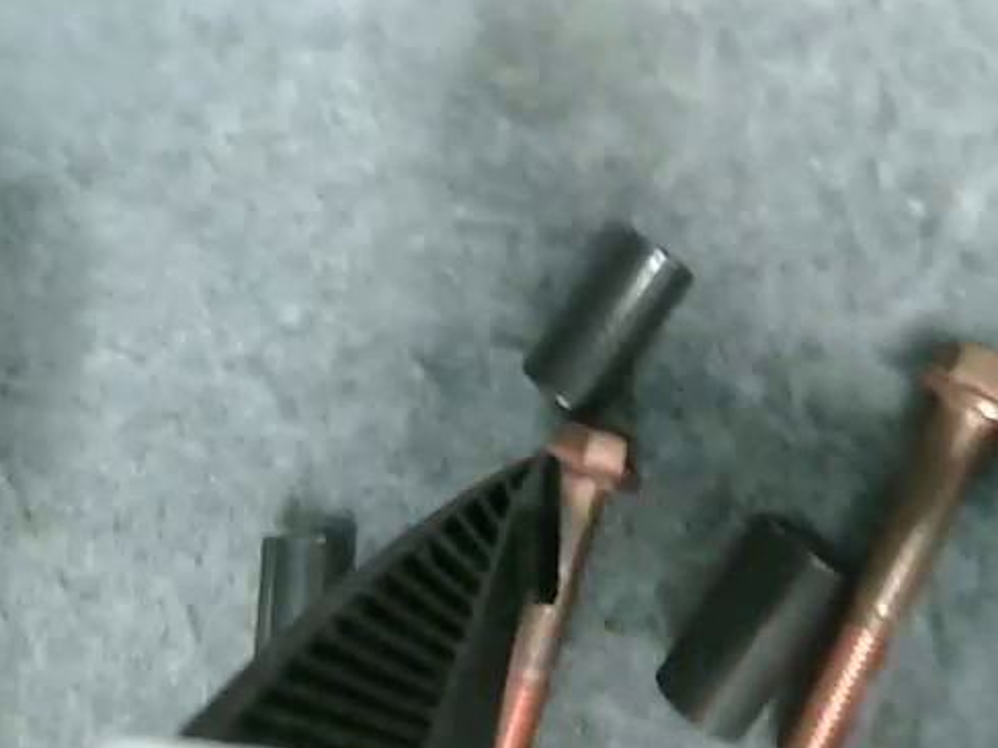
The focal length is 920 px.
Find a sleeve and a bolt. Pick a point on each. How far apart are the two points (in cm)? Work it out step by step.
Sleeve: at (749, 650), depth ≈ 14.4 cm
Bolt: at (910, 539), depth ≈ 14.5 cm
Gap across the image ≈ 3.1 cm
Depth gap = 14.5 - 14.4 = 0.1 cm
Total distance = sqrt(gap across the image^2 + depth gap^2) = sqrt(3.1^2 + 0.1^2) = 3.1 cm
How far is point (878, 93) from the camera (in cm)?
16.9
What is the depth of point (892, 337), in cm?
15.9
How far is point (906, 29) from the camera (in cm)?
16.9
